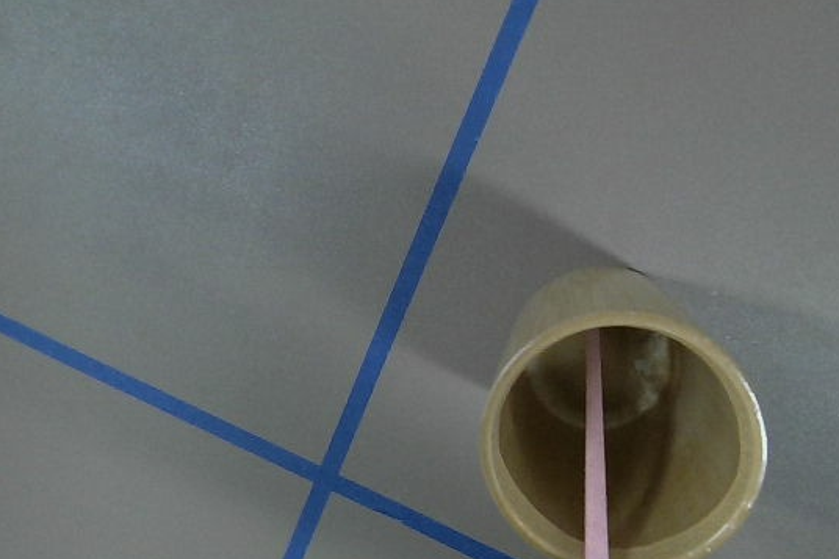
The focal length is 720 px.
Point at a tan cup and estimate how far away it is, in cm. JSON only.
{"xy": [684, 437], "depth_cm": 26.7}
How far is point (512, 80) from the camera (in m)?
0.306
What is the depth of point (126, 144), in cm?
34.1
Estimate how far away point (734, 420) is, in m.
0.209
